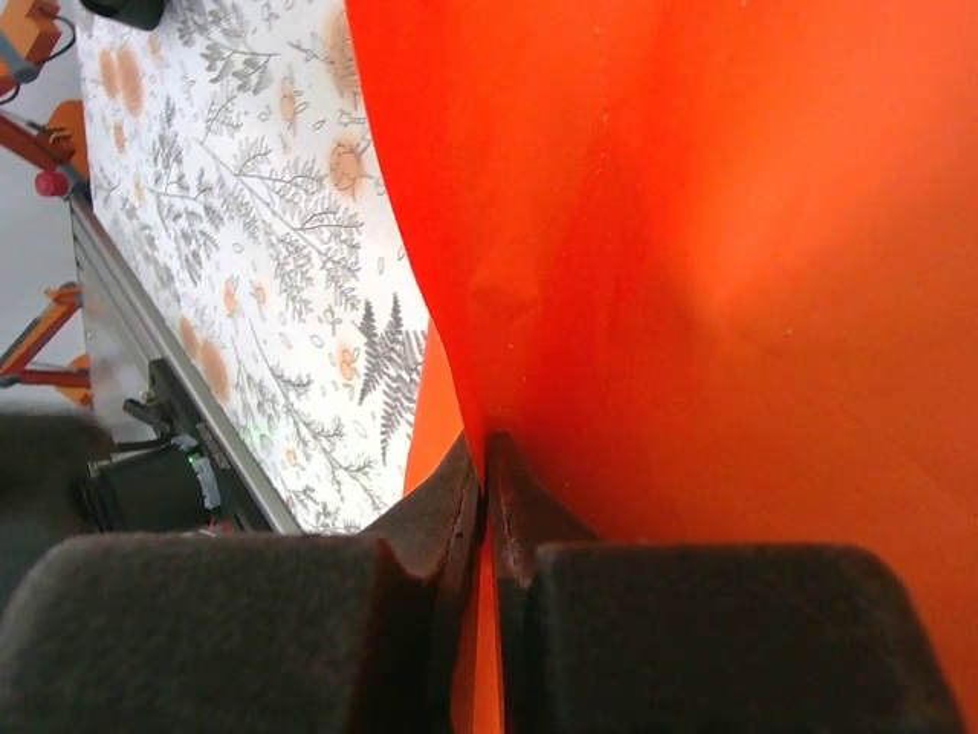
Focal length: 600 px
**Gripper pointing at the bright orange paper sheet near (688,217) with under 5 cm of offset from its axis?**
nope

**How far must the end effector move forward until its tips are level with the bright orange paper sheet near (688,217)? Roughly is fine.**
about 3 cm

